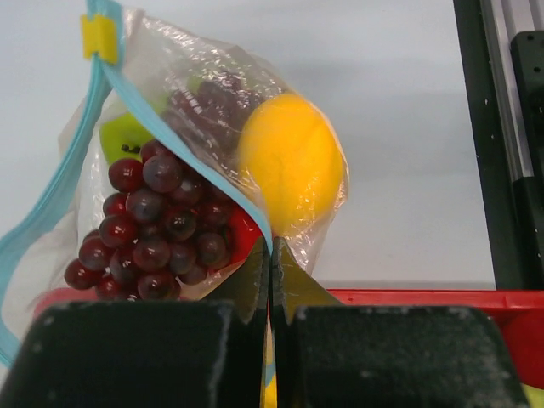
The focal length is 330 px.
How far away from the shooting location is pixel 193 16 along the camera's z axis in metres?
0.427

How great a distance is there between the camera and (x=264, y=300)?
0.083 m

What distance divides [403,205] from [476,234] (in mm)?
74

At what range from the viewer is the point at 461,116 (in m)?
0.357

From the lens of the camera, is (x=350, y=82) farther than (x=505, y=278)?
Yes

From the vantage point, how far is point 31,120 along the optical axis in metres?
0.409

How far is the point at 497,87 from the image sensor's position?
1.208 ft

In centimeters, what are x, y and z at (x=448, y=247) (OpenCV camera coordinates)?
(17.1, 4.0, 32.5)

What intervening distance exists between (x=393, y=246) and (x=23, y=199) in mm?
417

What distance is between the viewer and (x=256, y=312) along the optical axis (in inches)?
2.83

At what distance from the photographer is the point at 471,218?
32.9 centimetres

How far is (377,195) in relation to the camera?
34.4 centimetres

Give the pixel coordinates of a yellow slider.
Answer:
[98,34]

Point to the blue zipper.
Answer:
[182,144]

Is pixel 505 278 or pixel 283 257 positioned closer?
pixel 283 257

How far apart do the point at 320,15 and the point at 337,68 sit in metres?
0.079

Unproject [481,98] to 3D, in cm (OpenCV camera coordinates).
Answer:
(23.2, -12.2, 36.9)

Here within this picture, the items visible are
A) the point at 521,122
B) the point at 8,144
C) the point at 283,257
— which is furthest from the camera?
the point at 8,144

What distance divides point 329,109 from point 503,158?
0.634 ft
